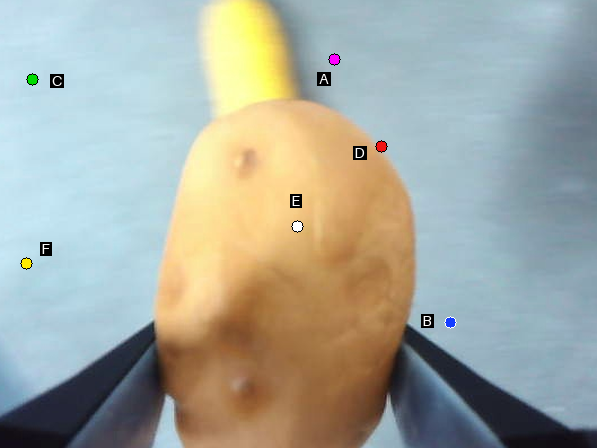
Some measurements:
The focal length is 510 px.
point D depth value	29.8 cm
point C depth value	44.6 cm
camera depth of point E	9.0 cm
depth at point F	44.0 cm
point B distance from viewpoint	27.5 cm
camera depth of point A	31.4 cm
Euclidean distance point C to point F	16.2 cm
